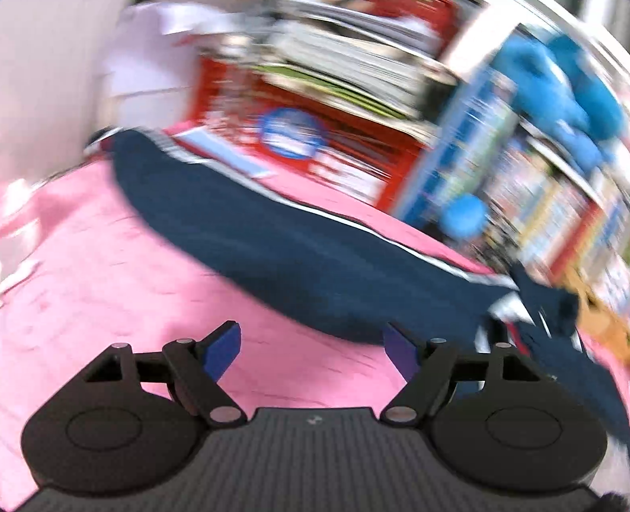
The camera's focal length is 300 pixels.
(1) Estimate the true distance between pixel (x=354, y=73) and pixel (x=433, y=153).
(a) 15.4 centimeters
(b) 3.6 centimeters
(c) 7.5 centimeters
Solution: a
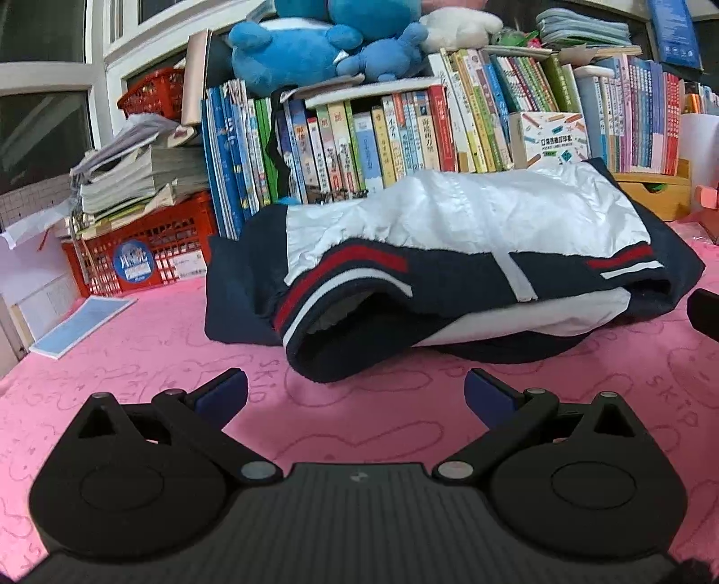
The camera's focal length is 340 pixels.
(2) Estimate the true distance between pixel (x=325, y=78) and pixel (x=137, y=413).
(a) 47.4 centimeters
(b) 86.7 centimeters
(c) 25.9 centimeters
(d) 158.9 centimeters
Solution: a
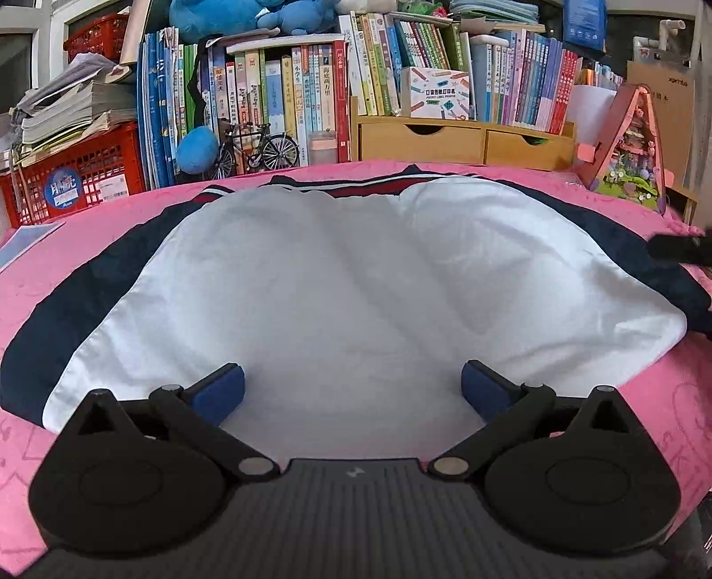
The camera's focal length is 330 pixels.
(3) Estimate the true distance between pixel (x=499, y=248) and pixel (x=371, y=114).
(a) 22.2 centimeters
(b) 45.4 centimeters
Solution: b
